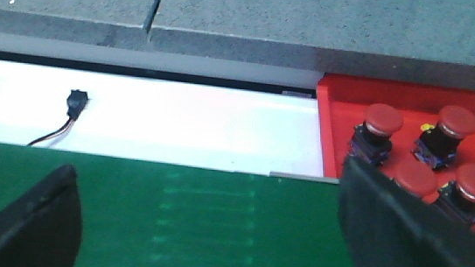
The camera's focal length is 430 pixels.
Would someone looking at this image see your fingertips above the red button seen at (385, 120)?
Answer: No.
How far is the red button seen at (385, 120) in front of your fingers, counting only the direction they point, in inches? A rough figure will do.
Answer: 11 inches.
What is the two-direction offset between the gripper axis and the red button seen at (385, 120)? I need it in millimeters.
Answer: 177 millimeters to the right, then 121 millimeters down.
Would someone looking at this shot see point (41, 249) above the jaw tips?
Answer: No.
